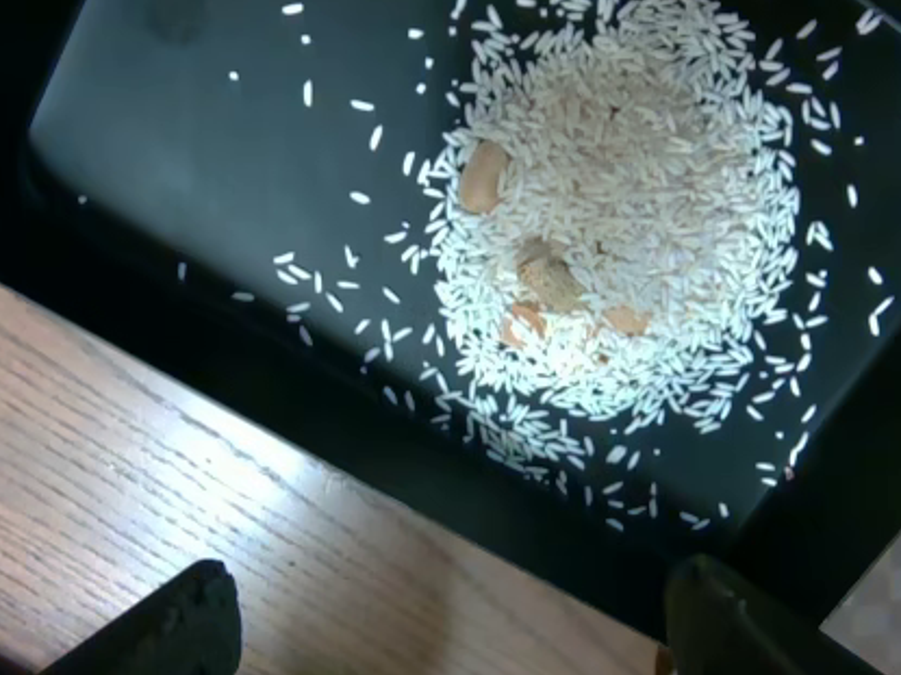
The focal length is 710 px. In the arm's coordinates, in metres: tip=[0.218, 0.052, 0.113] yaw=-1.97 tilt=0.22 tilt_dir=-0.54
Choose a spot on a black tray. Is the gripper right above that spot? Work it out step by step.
Black tray: at (131, 222)
Spot straight below the gripper: (433, 363)
Gap right in the image: about -0.087 m
Gap up in the image: about 0.041 m
Image right, in the arm's axes = (cos(yaw), sin(yaw)) = (cos(-1.97), sin(-1.97)) = (-0.389, -0.921)
Image up, in the arm's axes = (-sin(yaw), cos(yaw)) = (0.921, -0.389)
Move = gap right * image right + gap up * image up = -0.087 * (-0.389, -0.921) + 0.041 * (0.921, -0.389) = (0.072, 0.064) m
Goal = tip + move = (0.218, 0.052) + (0.072, 0.064) = (0.290, 0.116) m
Length of the move = sqrt(0.072^2 + 0.064^2) = 0.096 m
Lined up (within 0.02 m)? 0.096 >= 0.02, so no
